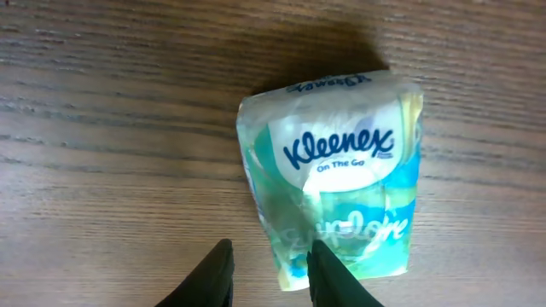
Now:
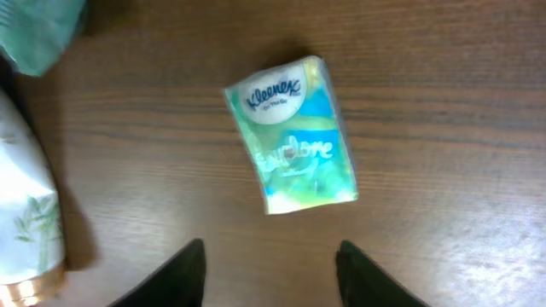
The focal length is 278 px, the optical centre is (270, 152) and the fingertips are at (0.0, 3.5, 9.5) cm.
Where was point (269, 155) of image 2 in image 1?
[308, 233]
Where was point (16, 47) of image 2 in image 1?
out of view
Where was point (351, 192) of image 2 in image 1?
[403, 265]
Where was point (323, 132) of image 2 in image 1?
[404, 208]
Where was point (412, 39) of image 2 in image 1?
[516, 64]
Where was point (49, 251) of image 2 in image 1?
out of view
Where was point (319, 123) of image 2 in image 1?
[405, 196]
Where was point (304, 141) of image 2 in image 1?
[375, 221]
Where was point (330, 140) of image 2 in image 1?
[407, 215]
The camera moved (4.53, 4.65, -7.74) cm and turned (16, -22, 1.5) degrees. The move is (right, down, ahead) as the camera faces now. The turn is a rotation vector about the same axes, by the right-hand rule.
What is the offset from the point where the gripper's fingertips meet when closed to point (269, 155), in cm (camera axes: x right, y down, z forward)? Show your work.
Same point in image 1: (308, 233)
Lens distortion: small
Corrected for the turn = (308, 233) rotated by (-16, 22, -1.5) degrees = (450, 347)
Shift in y = 347 − 155 = 192 px
Pixels from centre = 347 − 152 = 195 px
Depth = (focal length × move down − pixels from centre × move ahead) ÷ shift = (278 × 4.65 − 195 × (-7.74)) ÷ 192 = (1292.7 − (-1509.3)) ÷ 192 = 2802 ÷ 192 = 14.6 cm
Right of the camera = (x − centre x) × depth ÷ focal length = (269 − 270) × 14.6 ÷ 278 = -0.1 cm
Down from the camera = (y − centre y) × depth ÷ focal length = (155 − 152) × 14.6 ÷ 278 = 0.2 cm
Offset = (right, down, depth) − fingertips = (-0.1, 0.2, 14.6) − (0.0, 3.5, 9.5) = (-0.1, -3.3, 5.1) cm
Is that point where the fingertips would close? no
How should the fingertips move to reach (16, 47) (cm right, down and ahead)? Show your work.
Same point in image 1: out of view, so can't triangulate
Estimated depth ≈ 15.3 cm
Right of the camera ≈ -14.1 cm
Down from the camera ≈ -5.9 cm
Offset = (right, down, depth) − fingertips = (-14.1, -5.9, 15.3) − (0.0, 3.5, 9.5) = (-14.1, -9.4, 5.8) cm
Is that point where the fingertips would close? no
